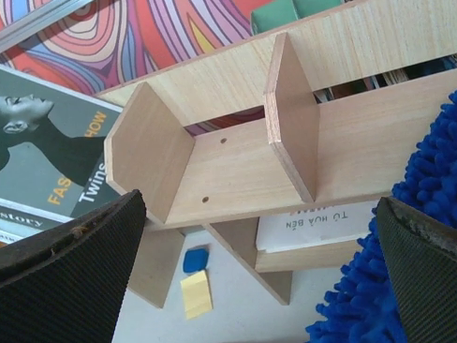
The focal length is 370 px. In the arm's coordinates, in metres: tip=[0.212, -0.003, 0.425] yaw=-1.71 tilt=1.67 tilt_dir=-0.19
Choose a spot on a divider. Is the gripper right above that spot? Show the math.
Divider: pixel (290, 104)
Where the gripper would land: (349, 324)
Gap right in the picture ≈ -0.014 m
Gap up in the picture ≈ 0.186 m
Picture right, in the arm's axes = (cos(yaw), sin(yaw)) = (cos(-1.71), sin(-1.71)) = (-0.139, -0.990)
Picture up, in the arm's axes = (-sin(yaw), cos(yaw)) = (0.990, -0.139)
Move = gap right * picture right + gap up * picture up = -0.014 * (-0.139, -0.990) + 0.186 * (0.990, -0.139) = (0.186, -0.012) m
Target = tip + move = (0.212, -0.003) + (0.186, -0.012) = (0.398, -0.015) m
Length of the move = sqrt(0.186^2 + (-0.012)^2) = 0.186 m
Lined up (within 0.02 m)? 0.186 >= 0.02, so no
